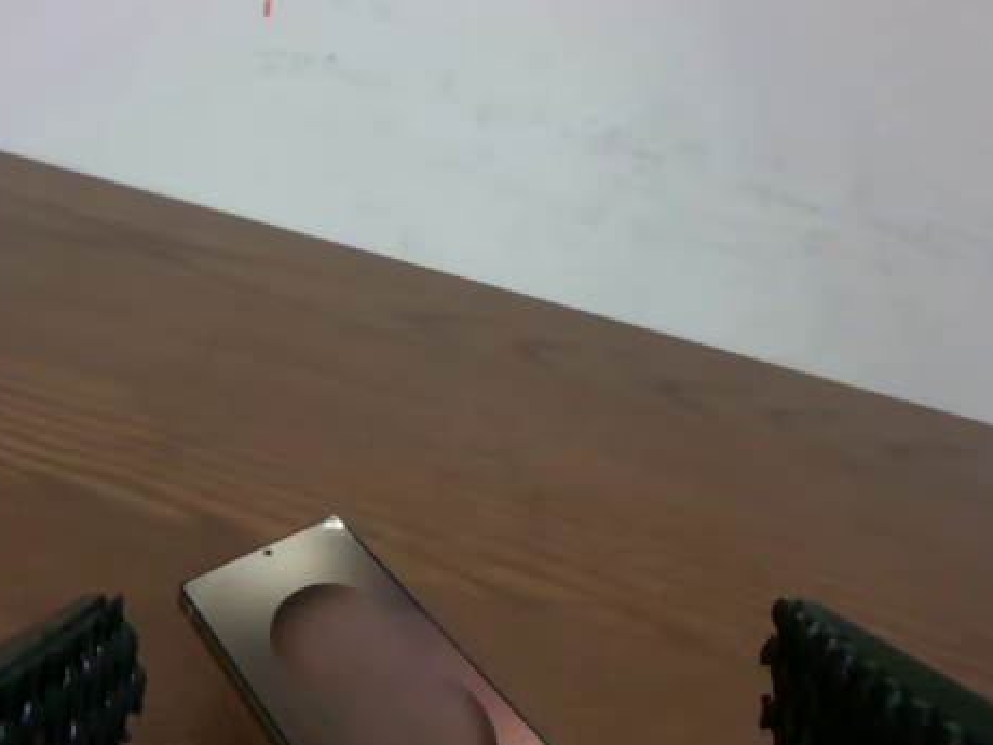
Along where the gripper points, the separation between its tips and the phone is 0.107m.
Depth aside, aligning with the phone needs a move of 0.034m left and 0.139m down.
